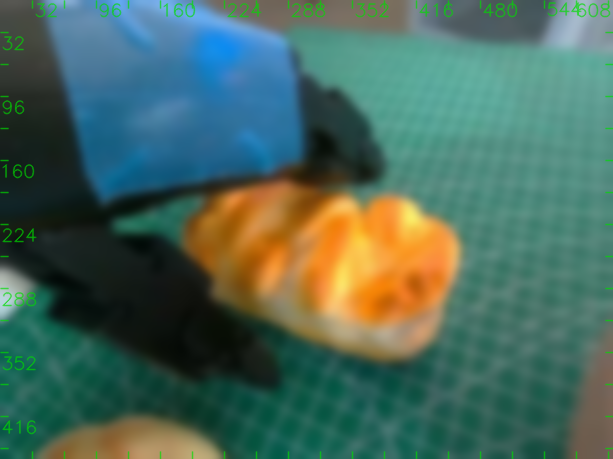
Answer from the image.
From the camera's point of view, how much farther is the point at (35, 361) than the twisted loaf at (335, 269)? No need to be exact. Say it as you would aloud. five centimetres
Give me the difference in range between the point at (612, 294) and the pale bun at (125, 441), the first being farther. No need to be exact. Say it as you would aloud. five centimetres
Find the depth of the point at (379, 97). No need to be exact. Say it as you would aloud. twenty-six centimetres
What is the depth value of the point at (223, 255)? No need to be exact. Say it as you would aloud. thirteen centimetres
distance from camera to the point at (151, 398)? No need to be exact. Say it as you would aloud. fifteen centimetres
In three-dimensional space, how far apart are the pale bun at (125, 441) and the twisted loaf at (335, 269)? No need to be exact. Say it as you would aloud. eight centimetres
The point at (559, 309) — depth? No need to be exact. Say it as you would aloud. fifteen centimetres
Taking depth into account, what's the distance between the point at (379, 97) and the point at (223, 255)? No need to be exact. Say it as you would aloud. eighteen centimetres
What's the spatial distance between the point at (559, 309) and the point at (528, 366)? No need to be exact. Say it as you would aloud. three centimetres
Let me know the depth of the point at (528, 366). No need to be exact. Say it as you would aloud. fourteen centimetres
